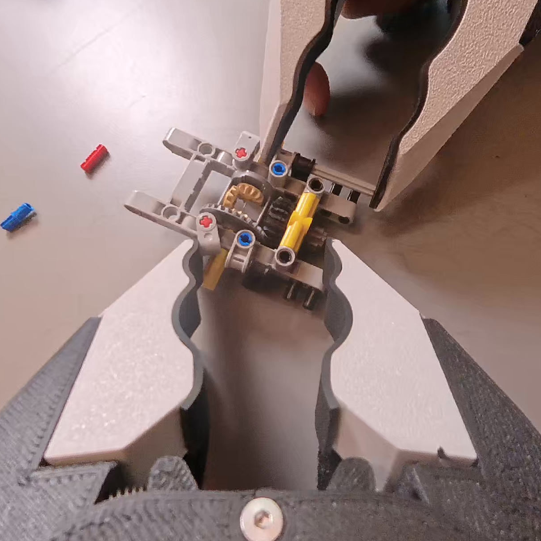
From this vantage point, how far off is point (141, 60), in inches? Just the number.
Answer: 7.7
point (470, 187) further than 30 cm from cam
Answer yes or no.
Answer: no
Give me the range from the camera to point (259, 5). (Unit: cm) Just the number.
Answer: 20.4
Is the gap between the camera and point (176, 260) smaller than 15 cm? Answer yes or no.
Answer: yes
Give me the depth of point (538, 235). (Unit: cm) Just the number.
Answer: 15.3
